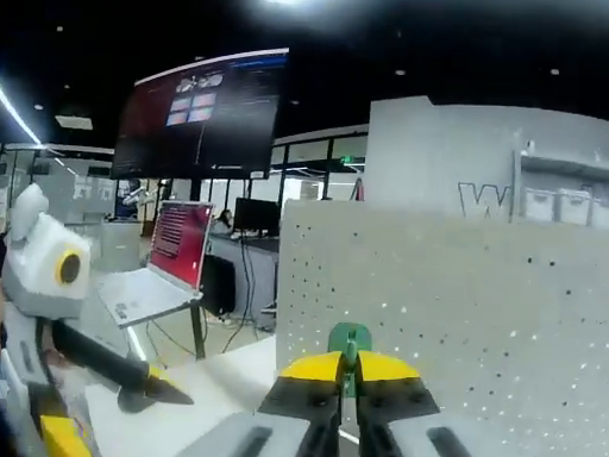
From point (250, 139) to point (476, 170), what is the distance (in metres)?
2.49

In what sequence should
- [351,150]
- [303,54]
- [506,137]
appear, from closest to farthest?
[506,137], [303,54], [351,150]

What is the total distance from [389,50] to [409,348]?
2.65 m

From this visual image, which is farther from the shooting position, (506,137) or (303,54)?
(303,54)

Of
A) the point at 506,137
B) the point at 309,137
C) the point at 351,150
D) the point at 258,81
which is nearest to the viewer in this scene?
the point at 258,81

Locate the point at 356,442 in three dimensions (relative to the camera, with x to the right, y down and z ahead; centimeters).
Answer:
(6.6, 34.7, 29.2)

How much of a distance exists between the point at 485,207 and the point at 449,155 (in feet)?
2.30

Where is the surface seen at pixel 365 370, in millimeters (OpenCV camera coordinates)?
(22, 55, 84)

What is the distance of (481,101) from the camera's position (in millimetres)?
2034

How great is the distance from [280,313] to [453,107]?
2952 millimetres

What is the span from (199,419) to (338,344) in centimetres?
38.9

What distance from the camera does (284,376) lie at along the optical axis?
0.261 feet

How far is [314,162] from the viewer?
4.42 meters

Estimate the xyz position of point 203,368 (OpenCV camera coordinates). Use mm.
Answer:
(-241, 309, 475)

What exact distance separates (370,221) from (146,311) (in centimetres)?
54.4

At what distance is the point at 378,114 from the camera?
2.87 m

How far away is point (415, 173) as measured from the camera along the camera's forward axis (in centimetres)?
256.1

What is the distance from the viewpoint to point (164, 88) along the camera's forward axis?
60.9 centimetres

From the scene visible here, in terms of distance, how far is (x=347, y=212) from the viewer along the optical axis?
0.32 metres

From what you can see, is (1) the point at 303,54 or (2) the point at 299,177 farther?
(2) the point at 299,177

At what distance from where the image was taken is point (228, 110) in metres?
0.56

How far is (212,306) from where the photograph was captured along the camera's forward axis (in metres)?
2.48

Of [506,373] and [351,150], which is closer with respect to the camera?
[506,373]
